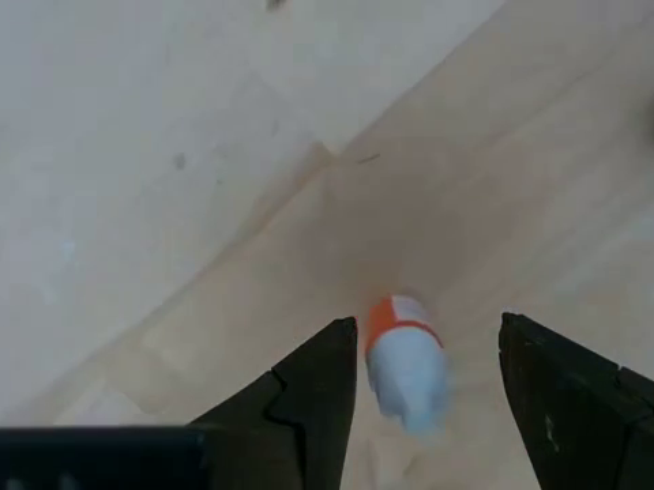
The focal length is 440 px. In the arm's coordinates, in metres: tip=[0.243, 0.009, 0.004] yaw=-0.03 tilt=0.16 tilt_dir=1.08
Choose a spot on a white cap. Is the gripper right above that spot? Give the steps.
White cap: pixel (401, 366)
Spot straight below the gripper: (424, 326)
Error right in the image: about -0.008 m
Error up in the image: about -0.002 m
Image right, in the arm's axes = (cos(yaw), sin(yaw)) = (cos(-0.03), sin(-0.03)) = (1.000, -0.030)
Image up, in the arm's axes = (-sin(yaw), cos(yaw)) = (0.030, 1.000)
Move = error right * image right + error up * image up = -0.008 * (1.000, -0.030) + (-0.002) * (0.030, 1.000) = (-0.008, -0.002) m
New position = tip + move = (0.243, 0.009) + (-0.008, -0.002) = (0.235, 0.007) m
Length of the move = sqrt((-0.008)^2 + (-0.002)^2) = 0.008 m
Lined up (within 0.02 m)? 0.008 < 0.02, so yes
